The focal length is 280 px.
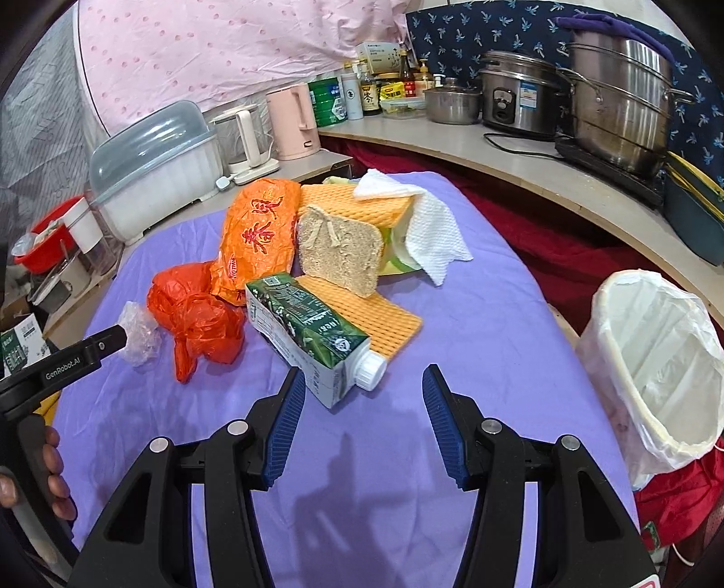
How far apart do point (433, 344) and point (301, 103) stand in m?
0.771

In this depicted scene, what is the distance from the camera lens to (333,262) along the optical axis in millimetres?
271

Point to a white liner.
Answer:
[656,362]

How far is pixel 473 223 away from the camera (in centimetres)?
36.1

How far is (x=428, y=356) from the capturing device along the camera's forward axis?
0.228 m

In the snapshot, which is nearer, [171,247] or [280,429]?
[280,429]

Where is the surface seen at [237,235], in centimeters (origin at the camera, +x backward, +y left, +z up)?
(-26.2, 13.0, 7.1)

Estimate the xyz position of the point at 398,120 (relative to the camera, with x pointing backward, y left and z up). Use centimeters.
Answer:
(-77.8, -11.3, 60.4)

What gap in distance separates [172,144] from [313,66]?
2.049 feet

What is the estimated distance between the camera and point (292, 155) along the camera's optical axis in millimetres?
766

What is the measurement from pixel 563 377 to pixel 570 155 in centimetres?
52.4

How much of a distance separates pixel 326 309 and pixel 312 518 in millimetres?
152

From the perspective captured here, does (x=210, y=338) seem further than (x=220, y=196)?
No

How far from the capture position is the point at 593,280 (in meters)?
0.390

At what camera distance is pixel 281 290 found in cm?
22.9

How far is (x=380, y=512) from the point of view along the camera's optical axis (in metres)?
0.147

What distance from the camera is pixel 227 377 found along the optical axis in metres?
0.228

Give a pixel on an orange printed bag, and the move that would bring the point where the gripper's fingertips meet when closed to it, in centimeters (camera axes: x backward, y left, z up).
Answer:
(260, 235), offset (-13.1, 10.4, 10.4)

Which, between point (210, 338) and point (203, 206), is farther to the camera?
point (203, 206)

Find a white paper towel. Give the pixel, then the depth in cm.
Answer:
(430,231), 26.6 cm
